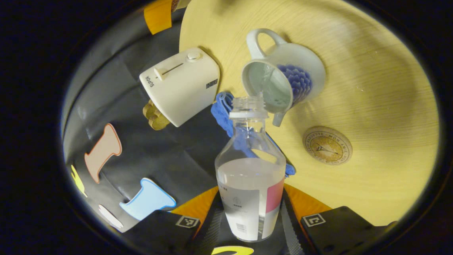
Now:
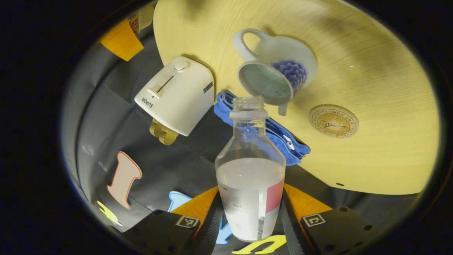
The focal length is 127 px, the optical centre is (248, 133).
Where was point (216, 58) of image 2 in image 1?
[229, 57]
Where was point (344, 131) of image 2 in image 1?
[335, 158]
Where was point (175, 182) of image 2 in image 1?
[152, 169]
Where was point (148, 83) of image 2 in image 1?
[158, 64]
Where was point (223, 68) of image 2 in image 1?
[232, 68]
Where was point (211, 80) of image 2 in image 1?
[217, 77]
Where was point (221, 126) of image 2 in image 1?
[214, 127]
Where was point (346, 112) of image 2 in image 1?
[342, 138]
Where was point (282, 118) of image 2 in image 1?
[275, 131]
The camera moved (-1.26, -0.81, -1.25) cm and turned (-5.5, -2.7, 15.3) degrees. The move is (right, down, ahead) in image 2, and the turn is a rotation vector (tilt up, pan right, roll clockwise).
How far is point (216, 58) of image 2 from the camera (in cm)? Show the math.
Match in image 1: (229, 57)
Lens distortion: too large to triangulate
Estimated depth ≈ 23.0 cm
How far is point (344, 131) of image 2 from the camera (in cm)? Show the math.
Match in image 1: (335, 158)
Lens distortion: too large to triangulate
Estimated depth ≈ 22.7 cm
